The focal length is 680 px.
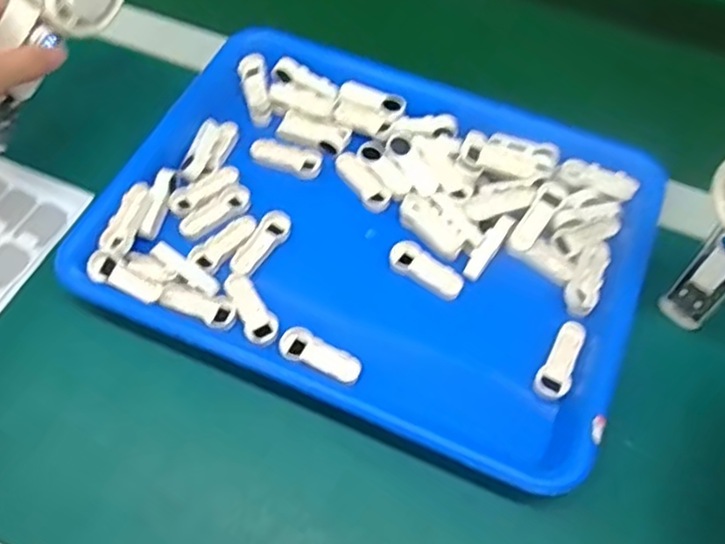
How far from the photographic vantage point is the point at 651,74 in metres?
0.740

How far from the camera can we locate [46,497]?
371mm

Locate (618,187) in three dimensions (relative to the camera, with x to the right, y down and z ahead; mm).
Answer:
(174, -58, 461)

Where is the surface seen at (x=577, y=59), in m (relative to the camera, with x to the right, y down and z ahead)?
(0.243, -0.241, 0.769)

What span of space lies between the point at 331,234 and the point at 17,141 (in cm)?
24.6

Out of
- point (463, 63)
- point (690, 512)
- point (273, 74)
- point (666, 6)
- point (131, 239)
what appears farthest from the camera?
point (463, 63)

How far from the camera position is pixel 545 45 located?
0.777 m

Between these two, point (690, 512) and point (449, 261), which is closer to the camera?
point (690, 512)

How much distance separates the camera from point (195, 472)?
15.10 inches

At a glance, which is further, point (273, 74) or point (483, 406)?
point (273, 74)

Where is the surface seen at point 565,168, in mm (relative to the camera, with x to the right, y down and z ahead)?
(139, -71, 467)

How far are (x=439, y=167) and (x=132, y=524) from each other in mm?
289

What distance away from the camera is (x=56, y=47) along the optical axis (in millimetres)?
445

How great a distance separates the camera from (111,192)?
17.48 inches

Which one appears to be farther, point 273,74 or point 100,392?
point 273,74

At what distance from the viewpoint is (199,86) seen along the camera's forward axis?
49.4 cm

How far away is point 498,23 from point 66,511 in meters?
0.668

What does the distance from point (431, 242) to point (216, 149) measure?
166 mm

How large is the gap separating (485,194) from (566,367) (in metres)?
0.125

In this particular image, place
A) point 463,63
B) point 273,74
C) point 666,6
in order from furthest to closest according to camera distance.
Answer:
point 463,63 > point 666,6 > point 273,74

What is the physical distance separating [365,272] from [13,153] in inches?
10.95

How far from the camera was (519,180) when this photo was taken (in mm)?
454

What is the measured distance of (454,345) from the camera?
41.6cm
